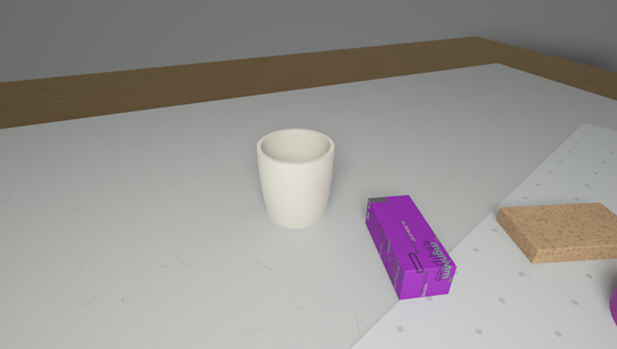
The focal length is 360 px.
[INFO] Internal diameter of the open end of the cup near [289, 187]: 2.5 inches
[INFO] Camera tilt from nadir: 58°
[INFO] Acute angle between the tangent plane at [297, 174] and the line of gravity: 1°
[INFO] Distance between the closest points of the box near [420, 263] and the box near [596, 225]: 3.4 inches
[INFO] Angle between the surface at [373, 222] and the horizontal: 90°
